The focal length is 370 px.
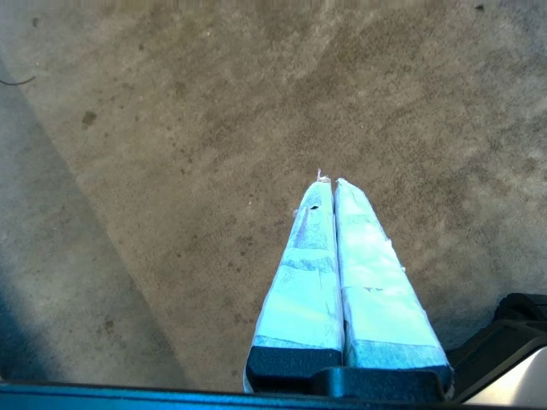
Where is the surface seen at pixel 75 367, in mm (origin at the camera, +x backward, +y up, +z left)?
(-595, -255, 310)

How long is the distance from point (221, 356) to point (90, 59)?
50.9 centimetres

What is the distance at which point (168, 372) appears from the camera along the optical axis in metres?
0.58

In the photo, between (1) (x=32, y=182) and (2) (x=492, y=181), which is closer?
(2) (x=492, y=181)

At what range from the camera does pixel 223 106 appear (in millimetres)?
584

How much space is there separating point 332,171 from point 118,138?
338 millimetres

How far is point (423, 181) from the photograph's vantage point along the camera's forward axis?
1.844 feet

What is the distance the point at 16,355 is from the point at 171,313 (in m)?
0.25

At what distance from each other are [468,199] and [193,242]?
0.43 metres

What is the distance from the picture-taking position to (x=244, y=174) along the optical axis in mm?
580

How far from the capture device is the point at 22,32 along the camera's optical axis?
1.992 feet

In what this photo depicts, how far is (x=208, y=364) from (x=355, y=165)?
38.6 centimetres

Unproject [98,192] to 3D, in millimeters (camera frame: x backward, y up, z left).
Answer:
(-596, 20, 273)

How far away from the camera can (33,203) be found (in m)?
0.60

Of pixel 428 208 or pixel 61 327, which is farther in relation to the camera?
pixel 61 327

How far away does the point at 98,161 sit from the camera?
59.7cm

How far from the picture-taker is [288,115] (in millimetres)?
577

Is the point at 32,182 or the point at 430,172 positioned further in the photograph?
the point at 32,182

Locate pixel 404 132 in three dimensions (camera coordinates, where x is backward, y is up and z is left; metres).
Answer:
(-0.564, 0.113, -0.205)

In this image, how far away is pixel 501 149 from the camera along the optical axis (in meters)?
0.55

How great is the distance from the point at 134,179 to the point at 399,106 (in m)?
0.43
